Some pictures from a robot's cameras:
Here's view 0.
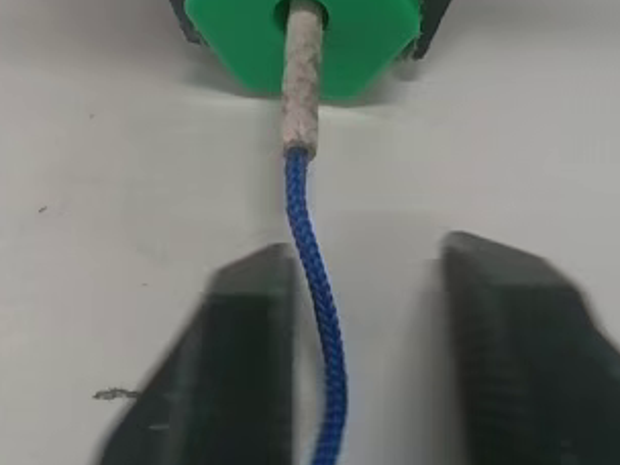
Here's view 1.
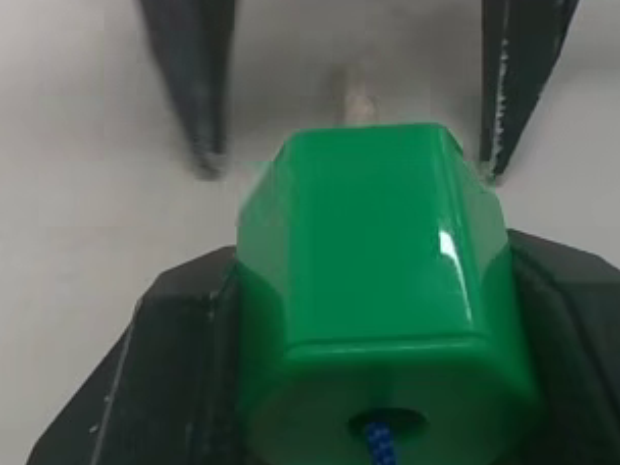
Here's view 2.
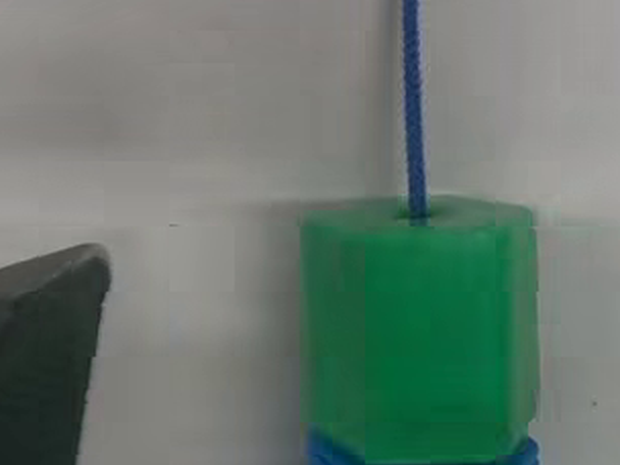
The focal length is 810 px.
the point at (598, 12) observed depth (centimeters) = 11.3
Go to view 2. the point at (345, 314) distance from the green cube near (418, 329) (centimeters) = 0.9
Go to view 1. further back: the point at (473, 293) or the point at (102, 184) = point at (102, 184)
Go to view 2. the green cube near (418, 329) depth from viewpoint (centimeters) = 9.7
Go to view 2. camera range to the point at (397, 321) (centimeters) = 9.7
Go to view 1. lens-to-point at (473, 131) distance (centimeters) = 12.2
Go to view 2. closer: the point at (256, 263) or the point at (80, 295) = point at (80, 295)
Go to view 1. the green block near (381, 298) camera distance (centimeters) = 7.5
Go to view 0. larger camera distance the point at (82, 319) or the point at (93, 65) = point at (93, 65)
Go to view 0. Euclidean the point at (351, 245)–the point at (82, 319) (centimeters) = 3.5
